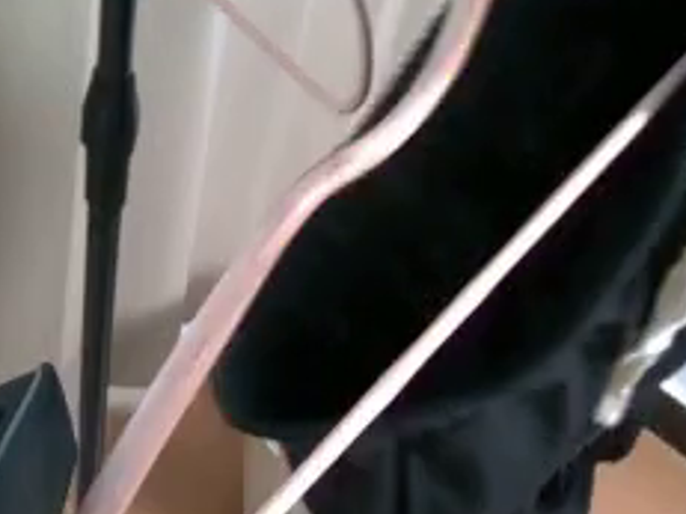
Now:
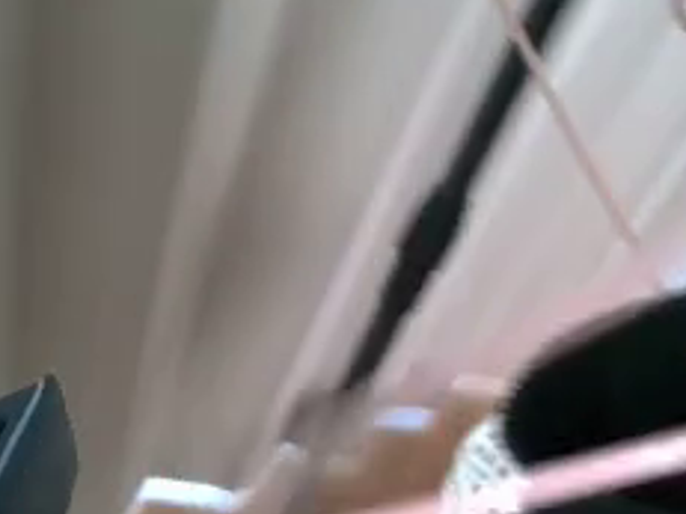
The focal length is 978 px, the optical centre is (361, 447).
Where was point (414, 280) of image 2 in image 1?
[112, 175]
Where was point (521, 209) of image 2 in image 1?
[245, 86]
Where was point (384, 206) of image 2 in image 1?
hidden
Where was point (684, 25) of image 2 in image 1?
out of view
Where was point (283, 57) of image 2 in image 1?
out of view
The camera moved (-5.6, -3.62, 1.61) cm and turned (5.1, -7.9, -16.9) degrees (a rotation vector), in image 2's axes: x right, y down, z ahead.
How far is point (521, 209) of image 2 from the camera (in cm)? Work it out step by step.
In image 1: (245, 86)
Lens distortion: small
With the camera's turn undone = (245, 86) rotated by (-5.1, 7.9, 16.9) degrees = (474, 183)
Parallax in x = 474 - 521 = -47 px
Pixels from centre = 474 - 361 = 113 px
Depth = (focal length · move right - pixels from centre · move ahead) / parallax = (978 · (-5.6) - 113 · 1.61) / (-47) = (-5476.8 - 181.93) / (-47) = -5658.73 / (-47) = 120.4 cm
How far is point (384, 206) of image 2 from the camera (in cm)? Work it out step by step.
In image 1: hidden, so can't triangulate
Depth by eye ≈ 101.4 cm
